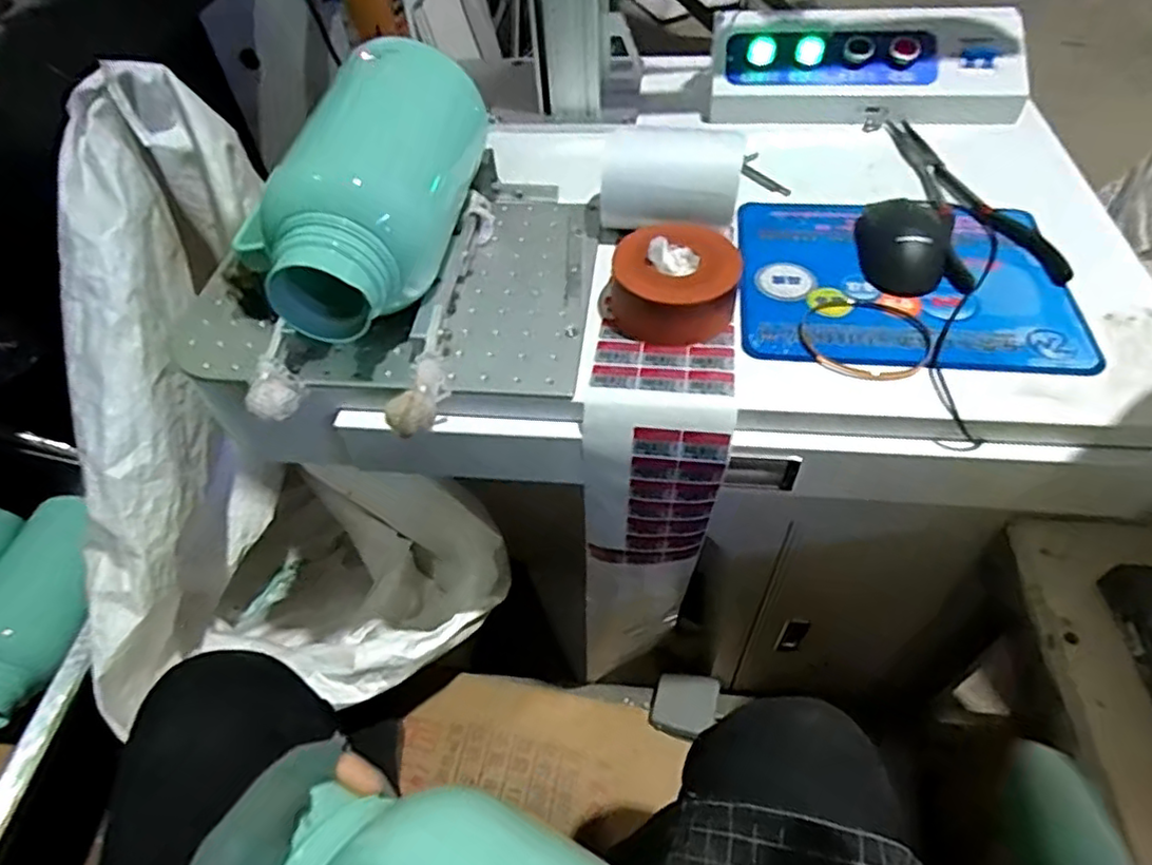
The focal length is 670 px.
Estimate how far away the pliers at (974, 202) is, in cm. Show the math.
Opposite edges: (886, 124), (1071, 279)
True size across the line of sight ≈ 22.4 cm
Size in pixels = √((1071 - 886)² + (279 - 124)²) = 241 px
Depth = focal length · true size / size in pixels = 670 · 22.4 / 241 = 62.3 cm
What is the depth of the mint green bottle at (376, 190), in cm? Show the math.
Opposite edges: (457, 63), (286, 324)
True size across the line of sight ≈ 24.0 cm
Size in pixels = √((457 - 286)² + (324 - 63)²) = 312 px
Depth = focal length · true size / size in pixels = 670 · 24.0 / 312 = 51.5 cm
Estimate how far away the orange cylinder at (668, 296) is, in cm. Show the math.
Opposite edges: (607, 285), (739, 284)
True size across the line of sight ≈ 10.4 cm
Size in pixels = √((739 - 607)² + (285 - 284)²) = 132 px
Depth = focal length · true size / size in pixels = 670 · 10.4 / 132 = 52.8 cm
